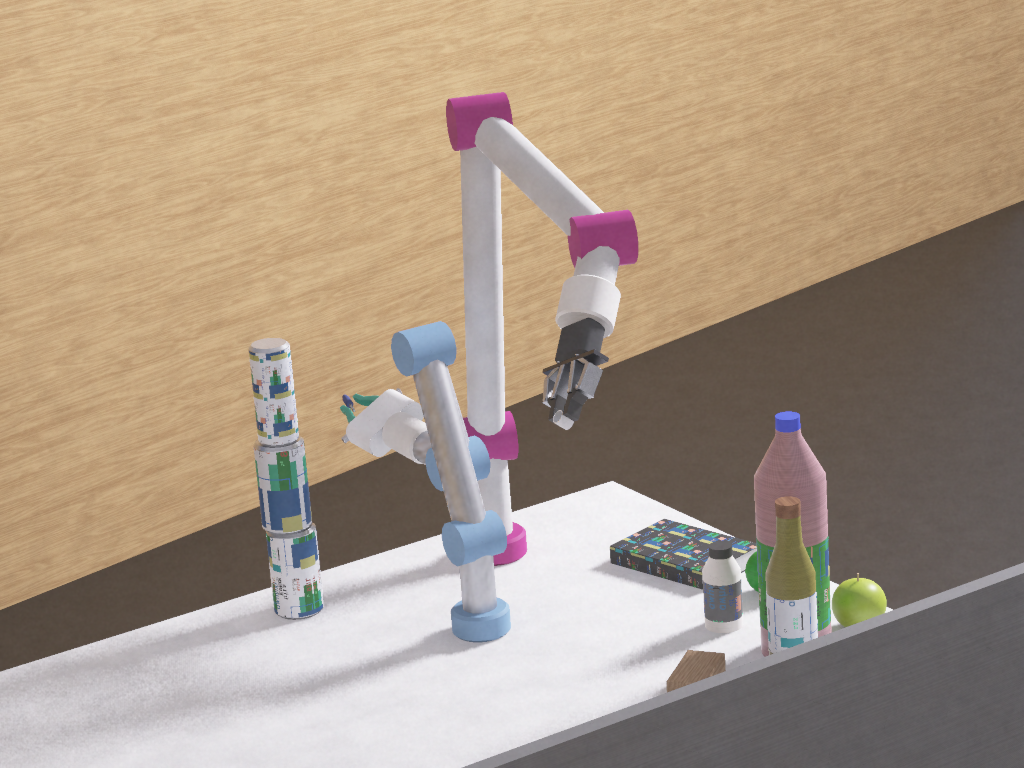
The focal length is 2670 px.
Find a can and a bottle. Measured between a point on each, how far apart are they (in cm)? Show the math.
Can: at (273, 392), depth ≈ 342.3 cm
Bottle: at (790, 582), depth ≈ 318.9 cm
Gap across the image ≈ 67.7 cm
Depth gap = 342.3 − 318.9 = 23.4 cm
Total distance = √(gap across the image² + depth gap²) = √(67.7² + 23.4²) = 71.6 cm
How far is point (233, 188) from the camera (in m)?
6.162
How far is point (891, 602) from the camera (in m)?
5.617
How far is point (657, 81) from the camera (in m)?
7.125
